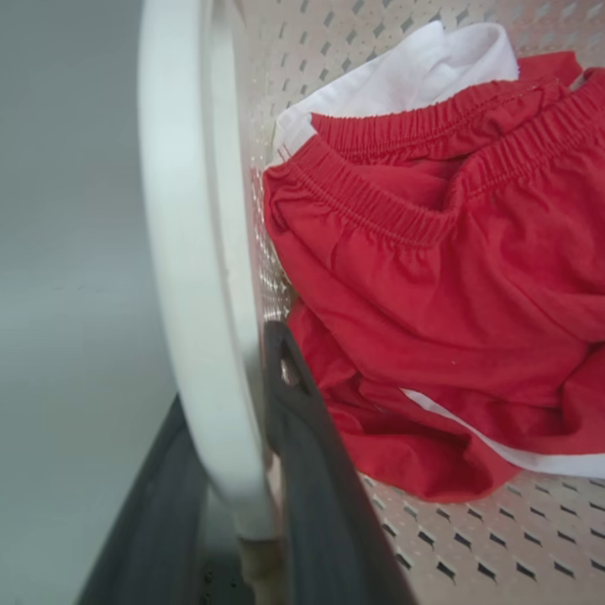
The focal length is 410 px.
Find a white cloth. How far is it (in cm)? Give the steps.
Pixel: (420, 71)
Endpoints: (277, 120), (508, 38)
Size in pixels = sqrt((508 - 277)^2 + (120 - 38)^2) = 245 px
Physical size ≈ 10.4 cm
Distance = focal length * physical size / size in pixels = 410 * 10.4 / 245 = 17.4 cm
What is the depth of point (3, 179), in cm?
33.3
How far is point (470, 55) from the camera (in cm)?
17.4
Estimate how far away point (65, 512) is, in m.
0.361
